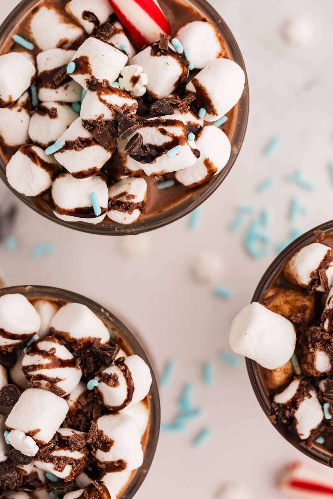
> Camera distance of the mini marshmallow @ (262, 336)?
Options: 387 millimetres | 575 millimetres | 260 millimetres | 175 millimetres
175 millimetres
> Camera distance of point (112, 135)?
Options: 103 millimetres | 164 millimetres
164 millimetres
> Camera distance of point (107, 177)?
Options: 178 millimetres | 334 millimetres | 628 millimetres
178 millimetres
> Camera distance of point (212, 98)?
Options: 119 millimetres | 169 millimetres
169 millimetres
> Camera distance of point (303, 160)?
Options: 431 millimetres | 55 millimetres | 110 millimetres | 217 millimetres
217 millimetres
